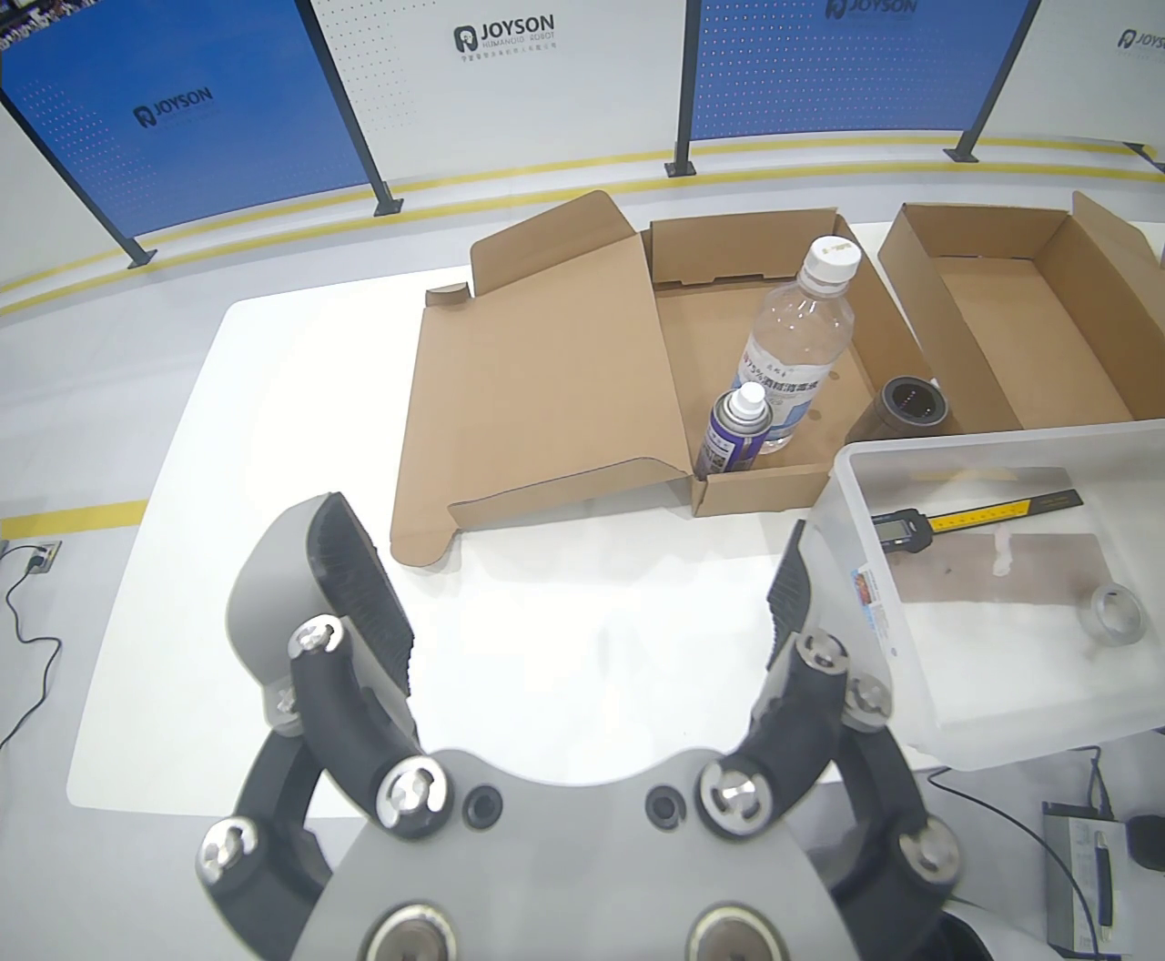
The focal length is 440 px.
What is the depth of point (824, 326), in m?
0.28
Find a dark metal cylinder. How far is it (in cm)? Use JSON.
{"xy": [907, 409], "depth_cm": 34.8}
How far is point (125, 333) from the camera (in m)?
1.94
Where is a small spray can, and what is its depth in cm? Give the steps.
Location: (742, 415)
Edges: (709, 425), (763, 441)
Size in pixels = sqrt((763 - 709)**2 + (441 - 425)**2) = 56 px
Physical size ~ 4.0 cm
Distance = focal length * physical size / size in pixels = 440 * 4.0 / 56 = 31.4 cm
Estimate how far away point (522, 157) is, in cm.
208.6
